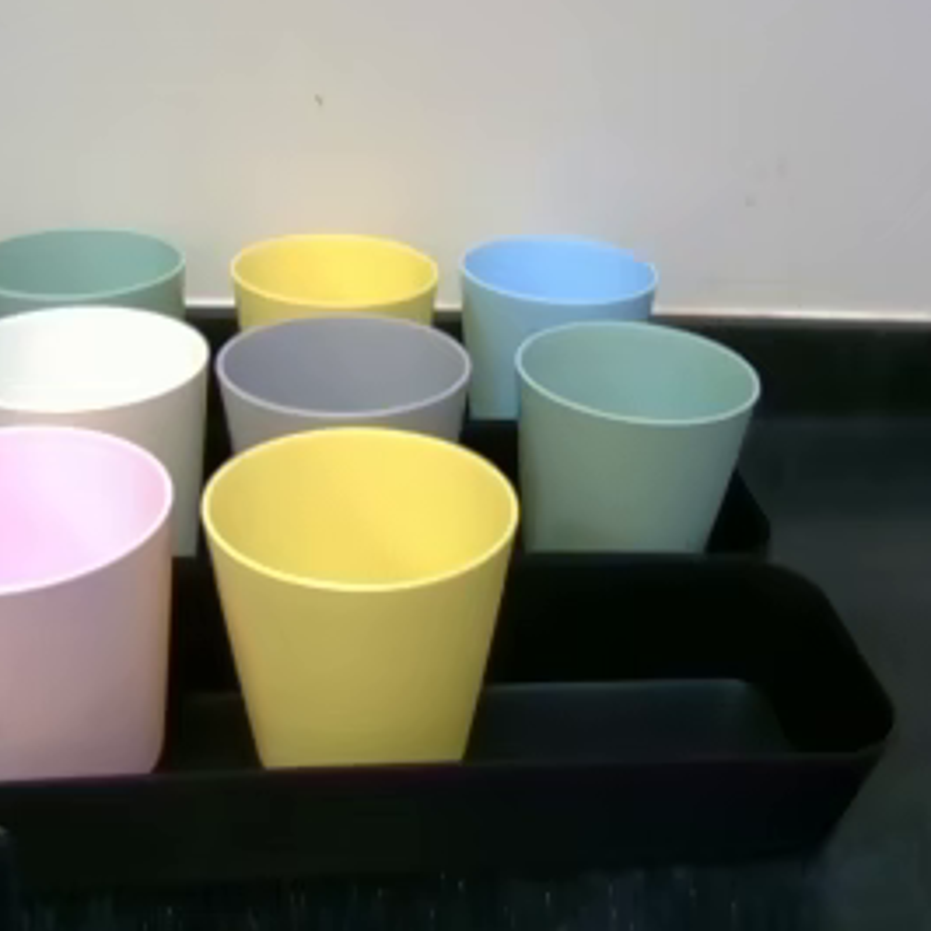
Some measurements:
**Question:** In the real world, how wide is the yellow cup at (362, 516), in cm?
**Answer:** 6.7 centimeters

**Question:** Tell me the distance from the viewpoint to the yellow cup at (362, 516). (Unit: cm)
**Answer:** 32.8 centimeters

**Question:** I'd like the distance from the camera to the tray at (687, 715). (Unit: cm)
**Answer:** 36.2 centimeters

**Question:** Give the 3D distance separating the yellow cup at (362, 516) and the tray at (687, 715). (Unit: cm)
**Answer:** 12.2 centimeters

